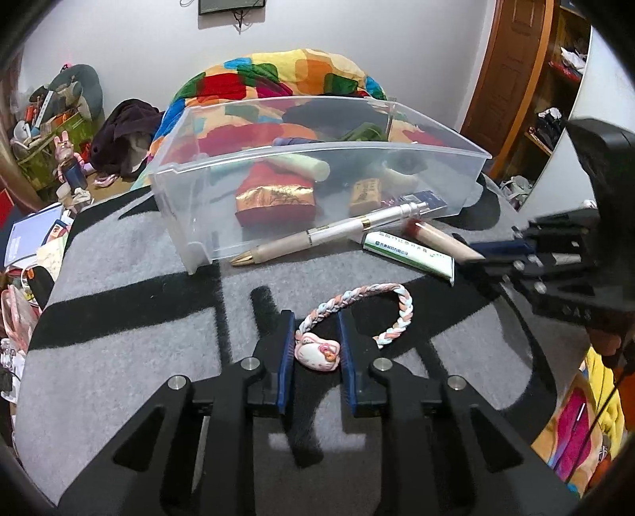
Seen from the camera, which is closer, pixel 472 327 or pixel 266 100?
pixel 472 327

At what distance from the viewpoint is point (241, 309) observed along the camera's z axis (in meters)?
0.133

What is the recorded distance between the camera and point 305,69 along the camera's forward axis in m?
0.662

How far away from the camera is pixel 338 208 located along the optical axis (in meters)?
0.157

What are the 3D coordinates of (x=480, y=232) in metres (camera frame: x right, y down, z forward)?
(0.164, -0.024, 0.205)

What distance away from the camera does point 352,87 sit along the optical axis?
29.32 inches

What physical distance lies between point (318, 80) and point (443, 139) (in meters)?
0.699

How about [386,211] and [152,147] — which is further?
[152,147]

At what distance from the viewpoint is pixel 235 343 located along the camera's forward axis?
4.66 inches

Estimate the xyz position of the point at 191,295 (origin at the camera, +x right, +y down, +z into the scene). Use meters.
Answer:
(-0.079, 0.024, 0.136)

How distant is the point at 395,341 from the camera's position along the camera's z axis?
4.90 inches

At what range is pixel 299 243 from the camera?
0.158 metres

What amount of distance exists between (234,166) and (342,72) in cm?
87.8

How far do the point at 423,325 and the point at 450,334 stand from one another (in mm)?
19

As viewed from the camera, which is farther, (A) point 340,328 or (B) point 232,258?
(B) point 232,258

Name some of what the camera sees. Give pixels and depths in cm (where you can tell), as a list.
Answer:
- clear plastic bin (318, 159)
- white pen (337, 234): 16.0 cm
- colourful quilt (286, 76): 66.0 cm

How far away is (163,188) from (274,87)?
29.81 inches

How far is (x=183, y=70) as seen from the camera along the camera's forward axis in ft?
3.397
